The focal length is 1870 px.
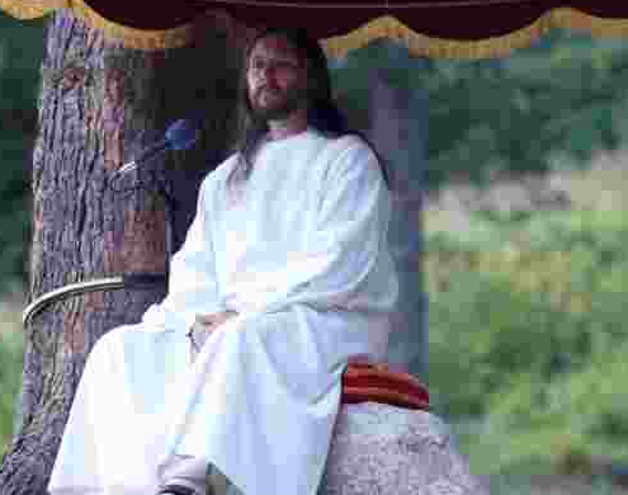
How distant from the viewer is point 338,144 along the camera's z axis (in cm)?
720

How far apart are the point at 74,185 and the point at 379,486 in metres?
2.07

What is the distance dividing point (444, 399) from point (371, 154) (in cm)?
1057

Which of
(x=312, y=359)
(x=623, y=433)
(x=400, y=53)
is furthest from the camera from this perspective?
(x=623, y=433)

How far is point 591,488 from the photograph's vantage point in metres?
15.0

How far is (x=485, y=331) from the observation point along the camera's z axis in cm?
1814

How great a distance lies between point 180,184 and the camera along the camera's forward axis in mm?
7789

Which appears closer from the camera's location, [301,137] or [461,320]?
[301,137]

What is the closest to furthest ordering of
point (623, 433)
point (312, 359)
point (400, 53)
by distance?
point (312, 359)
point (400, 53)
point (623, 433)

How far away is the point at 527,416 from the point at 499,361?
128 centimetres

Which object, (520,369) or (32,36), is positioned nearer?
(32,36)

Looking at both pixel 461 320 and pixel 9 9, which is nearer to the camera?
pixel 9 9

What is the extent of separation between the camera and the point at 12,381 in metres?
18.8

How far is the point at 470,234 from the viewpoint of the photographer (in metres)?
20.2

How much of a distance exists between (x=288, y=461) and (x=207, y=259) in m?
1.16

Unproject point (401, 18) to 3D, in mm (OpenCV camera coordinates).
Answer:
(394, -1032, 8449)

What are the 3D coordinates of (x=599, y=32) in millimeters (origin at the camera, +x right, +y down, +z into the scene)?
(1272, -961, 8423)

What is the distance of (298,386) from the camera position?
6512mm

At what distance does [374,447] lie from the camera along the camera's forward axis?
21.2 feet

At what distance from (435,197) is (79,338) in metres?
13.6

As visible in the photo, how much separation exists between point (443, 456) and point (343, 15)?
271cm

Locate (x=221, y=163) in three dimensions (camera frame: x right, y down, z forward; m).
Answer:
(-0.38, -0.35, 7.77)

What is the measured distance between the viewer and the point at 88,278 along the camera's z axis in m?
7.66
